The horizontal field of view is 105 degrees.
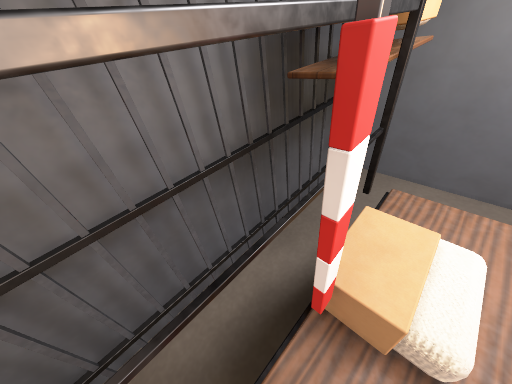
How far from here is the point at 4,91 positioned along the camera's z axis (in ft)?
2.397

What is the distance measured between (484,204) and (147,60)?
3.715 metres

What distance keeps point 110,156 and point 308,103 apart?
1906mm

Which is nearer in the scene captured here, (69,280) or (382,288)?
(382,288)

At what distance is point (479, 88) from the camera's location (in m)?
2.001

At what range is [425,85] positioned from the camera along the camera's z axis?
2263 mm

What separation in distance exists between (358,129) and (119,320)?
6.277 feet

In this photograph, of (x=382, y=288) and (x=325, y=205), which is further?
(x=382, y=288)

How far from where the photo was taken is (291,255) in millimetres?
2199

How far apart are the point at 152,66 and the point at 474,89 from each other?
2.983 meters

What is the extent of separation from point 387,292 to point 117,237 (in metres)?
1.442

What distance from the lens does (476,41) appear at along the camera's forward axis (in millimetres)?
1867

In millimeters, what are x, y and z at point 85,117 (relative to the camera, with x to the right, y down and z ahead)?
(-790, -345, 914)

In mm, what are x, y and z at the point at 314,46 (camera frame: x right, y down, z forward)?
(558, -1388, 1882)

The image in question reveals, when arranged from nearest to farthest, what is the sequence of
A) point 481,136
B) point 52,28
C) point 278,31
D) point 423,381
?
point 52,28, point 278,31, point 423,381, point 481,136

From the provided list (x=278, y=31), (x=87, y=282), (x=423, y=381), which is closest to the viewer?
(x=278, y=31)

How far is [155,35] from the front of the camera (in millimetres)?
262

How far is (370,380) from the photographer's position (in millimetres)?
790

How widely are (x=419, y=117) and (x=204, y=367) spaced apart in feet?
11.348

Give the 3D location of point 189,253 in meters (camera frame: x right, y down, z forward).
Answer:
(-0.570, 0.527, 1.693)

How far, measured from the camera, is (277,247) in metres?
2.304

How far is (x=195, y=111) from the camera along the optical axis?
127.8 cm

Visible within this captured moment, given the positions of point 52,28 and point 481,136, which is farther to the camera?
point 481,136
